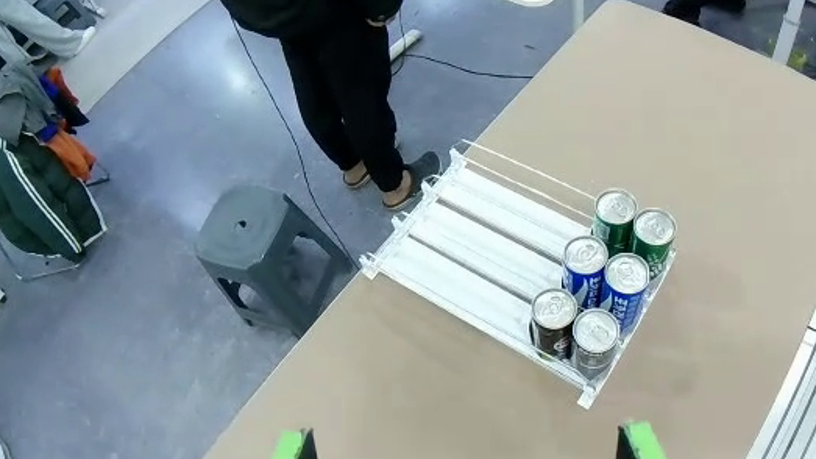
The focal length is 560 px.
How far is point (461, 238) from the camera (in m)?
0.826
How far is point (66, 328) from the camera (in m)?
1.924
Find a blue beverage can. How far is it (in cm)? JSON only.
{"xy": [585, 253], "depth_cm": 63.1}
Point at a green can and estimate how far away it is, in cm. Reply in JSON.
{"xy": [613, 206], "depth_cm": 65.6}
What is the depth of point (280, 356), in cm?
176.7
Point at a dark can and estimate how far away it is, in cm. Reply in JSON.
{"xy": [554, 308], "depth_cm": 62.3}
